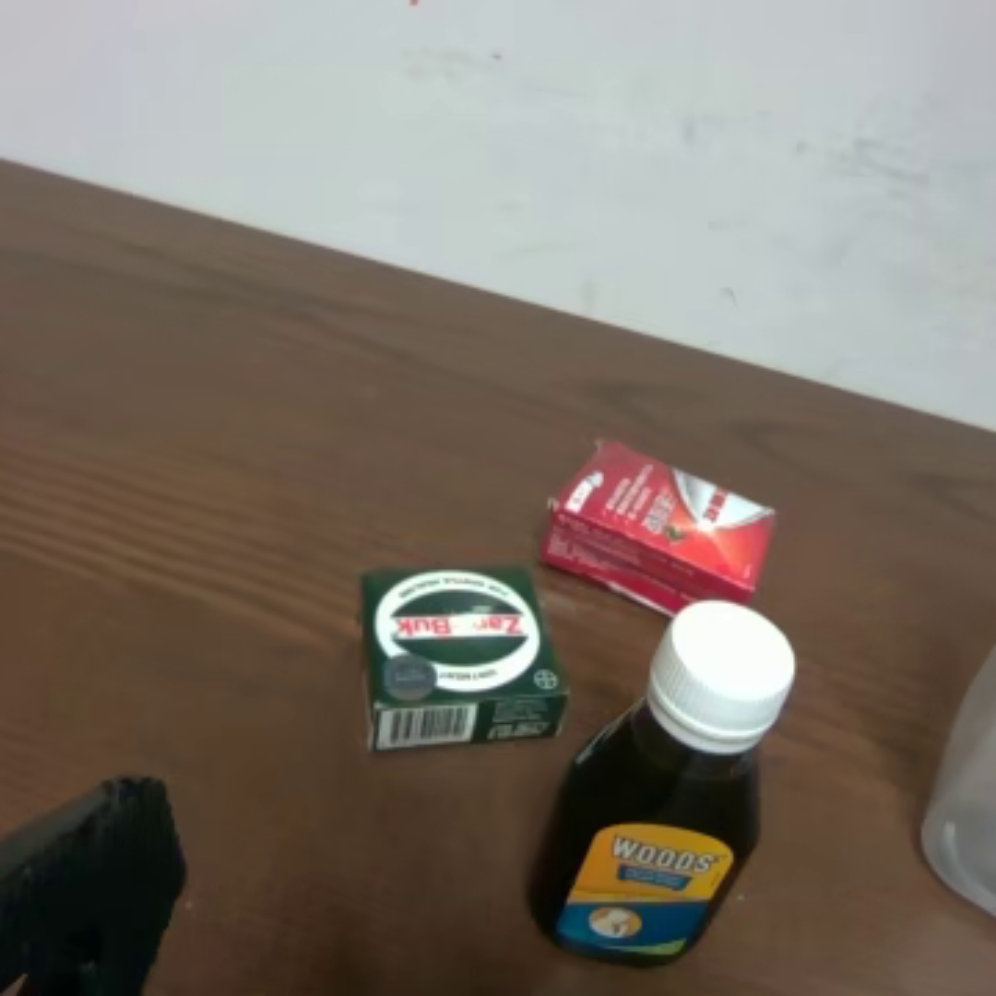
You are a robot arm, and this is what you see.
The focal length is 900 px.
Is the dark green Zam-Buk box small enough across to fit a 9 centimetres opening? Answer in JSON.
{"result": true}
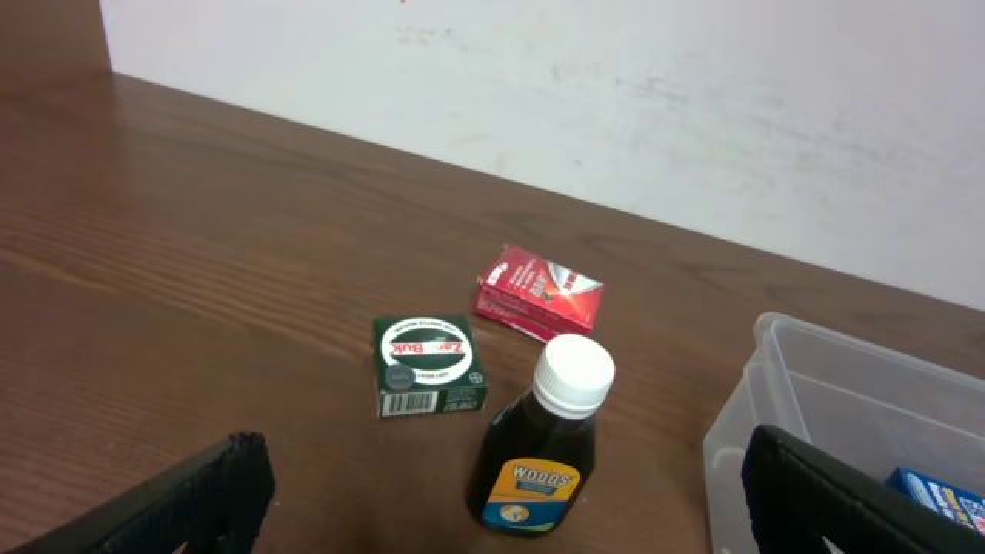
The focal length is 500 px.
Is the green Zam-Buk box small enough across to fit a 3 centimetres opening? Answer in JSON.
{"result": false}
